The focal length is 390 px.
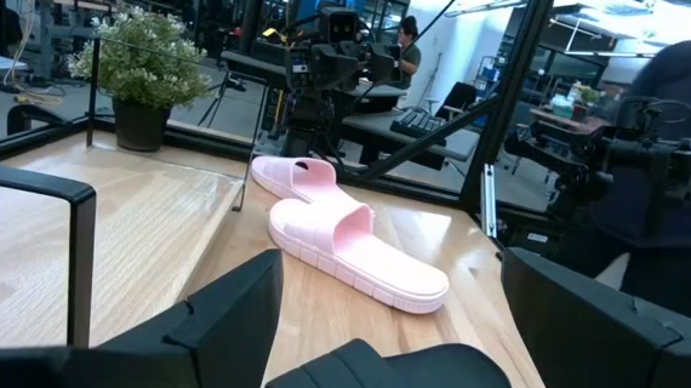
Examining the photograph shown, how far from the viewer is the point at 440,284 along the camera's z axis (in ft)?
1.429

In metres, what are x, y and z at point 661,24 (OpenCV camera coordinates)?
(3.131, -1.677, 3.752)

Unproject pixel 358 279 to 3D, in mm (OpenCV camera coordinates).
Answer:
(14, 94, 432)

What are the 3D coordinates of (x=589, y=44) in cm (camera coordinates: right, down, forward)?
(257.9, -158.1, 402.5)

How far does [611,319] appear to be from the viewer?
65 millimetres

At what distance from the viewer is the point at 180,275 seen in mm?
343

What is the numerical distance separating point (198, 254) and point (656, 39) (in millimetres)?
4981

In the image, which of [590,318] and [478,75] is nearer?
[590,318]

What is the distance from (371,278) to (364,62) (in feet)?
1.019

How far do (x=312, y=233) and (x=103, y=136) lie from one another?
0.421 m

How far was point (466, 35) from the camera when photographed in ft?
12.966

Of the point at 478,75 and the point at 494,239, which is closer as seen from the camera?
the point at 494,239

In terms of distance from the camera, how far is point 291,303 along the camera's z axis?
0.377 m

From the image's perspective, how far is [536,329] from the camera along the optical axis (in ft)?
0.291

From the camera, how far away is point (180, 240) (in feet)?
1.312

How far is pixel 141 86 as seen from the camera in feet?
1.884

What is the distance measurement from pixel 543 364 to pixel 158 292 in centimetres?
31.0

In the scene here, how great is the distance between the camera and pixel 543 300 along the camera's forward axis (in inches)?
3.34

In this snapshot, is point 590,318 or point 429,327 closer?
point 590,318

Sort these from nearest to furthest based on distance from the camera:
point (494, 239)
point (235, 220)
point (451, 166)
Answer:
1. point (235, 220)
2. point (494, 239)
3. point (451, 166)

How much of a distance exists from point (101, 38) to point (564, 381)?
2.202ft

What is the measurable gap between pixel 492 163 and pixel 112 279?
64.5 cm

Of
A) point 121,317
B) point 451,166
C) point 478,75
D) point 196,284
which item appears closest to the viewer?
point 121,317
